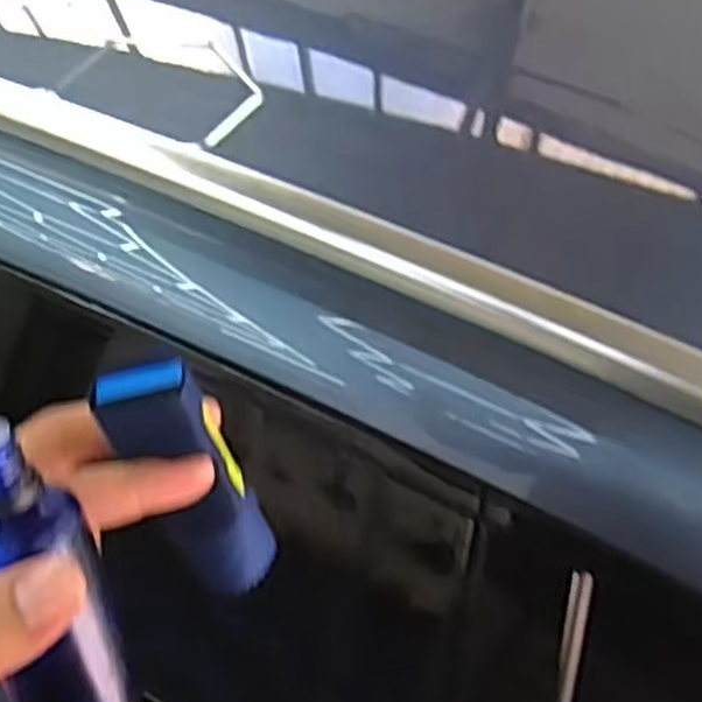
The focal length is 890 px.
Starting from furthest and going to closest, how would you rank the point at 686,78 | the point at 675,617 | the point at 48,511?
the point at 686,78, the point at 675,617, the point at 48,511

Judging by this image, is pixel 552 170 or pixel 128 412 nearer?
pixel 128 412

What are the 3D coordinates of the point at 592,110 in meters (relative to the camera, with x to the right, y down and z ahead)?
(0.552, -0.559, 2.109)

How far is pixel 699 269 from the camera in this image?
197.9cm

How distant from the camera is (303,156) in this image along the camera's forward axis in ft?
8.278

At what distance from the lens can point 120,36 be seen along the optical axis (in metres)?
2.399

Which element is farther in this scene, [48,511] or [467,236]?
[467,236]

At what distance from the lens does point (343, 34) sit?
246.4 centimetres

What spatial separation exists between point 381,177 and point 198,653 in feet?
5.202

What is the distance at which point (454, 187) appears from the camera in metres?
2.327

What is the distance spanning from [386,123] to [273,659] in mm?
1629

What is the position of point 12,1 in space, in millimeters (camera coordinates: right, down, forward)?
(-1013, -1048, 2518)

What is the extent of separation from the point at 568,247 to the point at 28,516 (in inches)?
81.70

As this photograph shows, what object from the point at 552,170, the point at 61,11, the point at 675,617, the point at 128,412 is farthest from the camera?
the point at 61,11

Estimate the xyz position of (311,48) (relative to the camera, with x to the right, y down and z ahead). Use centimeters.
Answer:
(-11.1, -85.2, 246.4)

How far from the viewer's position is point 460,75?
2336 millimetres

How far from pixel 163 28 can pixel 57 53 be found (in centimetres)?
31.2

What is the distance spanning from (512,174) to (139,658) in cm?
152.2

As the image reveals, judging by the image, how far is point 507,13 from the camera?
7.943 ft

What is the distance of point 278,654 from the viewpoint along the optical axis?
109.1 centimetres

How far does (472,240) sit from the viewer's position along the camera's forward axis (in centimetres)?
233.0

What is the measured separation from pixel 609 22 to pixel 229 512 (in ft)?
6.359

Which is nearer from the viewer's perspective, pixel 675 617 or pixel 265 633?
pixel 675 617
